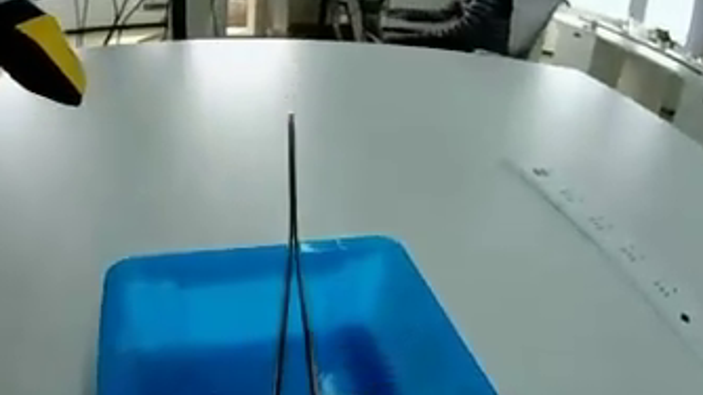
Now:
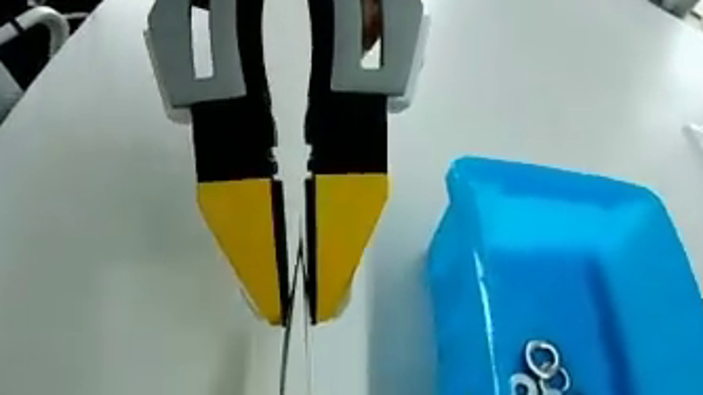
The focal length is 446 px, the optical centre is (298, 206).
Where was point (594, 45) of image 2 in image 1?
[389, 109]
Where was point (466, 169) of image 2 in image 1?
[121, 272]
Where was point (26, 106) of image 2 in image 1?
out of view
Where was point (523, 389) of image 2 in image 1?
out of view
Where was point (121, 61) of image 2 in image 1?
out of view
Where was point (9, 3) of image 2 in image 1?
out of view
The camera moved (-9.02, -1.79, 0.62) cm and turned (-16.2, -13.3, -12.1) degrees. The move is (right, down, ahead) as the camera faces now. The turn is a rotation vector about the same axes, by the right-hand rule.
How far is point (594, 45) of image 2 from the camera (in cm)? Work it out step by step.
Same point in image 1: (389, 109)
Lens distortion: too large to triangulate
Estimated depth ≈ 38.6 cm
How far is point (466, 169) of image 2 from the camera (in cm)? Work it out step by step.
Same point in image 1: (121, 272)
Lens distortion: too large to triangulate
Estimated depth ≈ 16.2 cm
